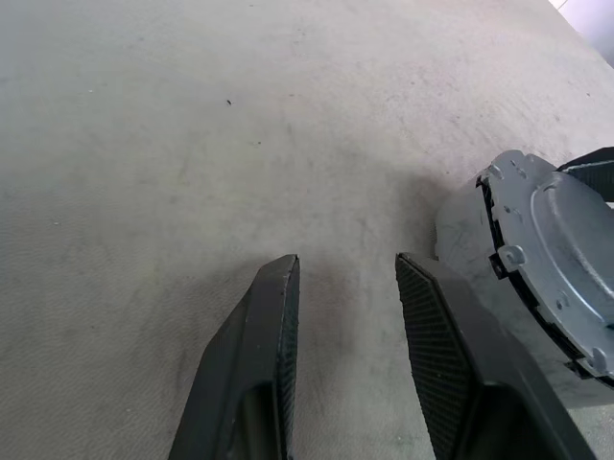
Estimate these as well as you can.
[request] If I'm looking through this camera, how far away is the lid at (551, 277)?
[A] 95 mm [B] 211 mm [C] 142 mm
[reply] [A] 95 mm
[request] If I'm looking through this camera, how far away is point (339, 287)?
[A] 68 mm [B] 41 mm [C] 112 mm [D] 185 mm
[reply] [C] 112 mm
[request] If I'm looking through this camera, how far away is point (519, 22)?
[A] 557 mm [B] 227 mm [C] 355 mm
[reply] [C] 355 mm
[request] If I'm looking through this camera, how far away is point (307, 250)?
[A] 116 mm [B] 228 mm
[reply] [A] 116 mm
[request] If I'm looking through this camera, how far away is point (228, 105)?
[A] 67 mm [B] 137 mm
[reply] [B] 137 mm
